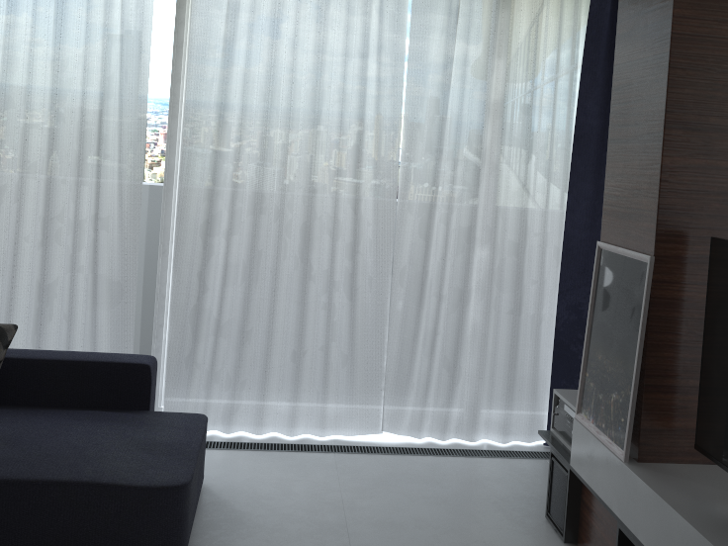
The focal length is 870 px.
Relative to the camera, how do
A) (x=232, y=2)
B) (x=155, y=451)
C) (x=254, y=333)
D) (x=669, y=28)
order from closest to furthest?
(x=669, y=28)
(x=155, y=451)
(x=232, y=2)
(x=254, y=333)

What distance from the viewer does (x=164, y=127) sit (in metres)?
4.51

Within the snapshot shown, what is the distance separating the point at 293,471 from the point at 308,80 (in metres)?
1.91

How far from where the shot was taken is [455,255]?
4.63 metres

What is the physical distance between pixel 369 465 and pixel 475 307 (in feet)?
3.24

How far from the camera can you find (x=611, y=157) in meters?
3.33

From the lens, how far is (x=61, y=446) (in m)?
3.35

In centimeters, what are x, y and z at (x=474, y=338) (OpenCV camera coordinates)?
(58, 34, 468)

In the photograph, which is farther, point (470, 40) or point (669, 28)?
point (470, 40)

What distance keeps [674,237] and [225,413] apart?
2549 mm

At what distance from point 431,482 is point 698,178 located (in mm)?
1952

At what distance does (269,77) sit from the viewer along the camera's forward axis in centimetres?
433

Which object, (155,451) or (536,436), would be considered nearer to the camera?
(155,451)

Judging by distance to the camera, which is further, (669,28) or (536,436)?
(536,436)

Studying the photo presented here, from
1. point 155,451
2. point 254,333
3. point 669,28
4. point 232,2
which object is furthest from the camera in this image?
point 254,333

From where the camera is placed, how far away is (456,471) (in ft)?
14.1

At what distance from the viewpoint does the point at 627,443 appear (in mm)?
3006

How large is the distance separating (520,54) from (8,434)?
2.99 metres

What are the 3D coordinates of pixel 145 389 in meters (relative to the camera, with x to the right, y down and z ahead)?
(-0.95, 0.50, 3.93)

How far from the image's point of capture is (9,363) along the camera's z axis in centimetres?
386

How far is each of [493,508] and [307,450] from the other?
3.34 feet

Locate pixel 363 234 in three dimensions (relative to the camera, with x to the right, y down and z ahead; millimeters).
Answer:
(-2, -199, 4555)

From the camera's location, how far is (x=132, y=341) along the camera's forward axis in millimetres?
4545
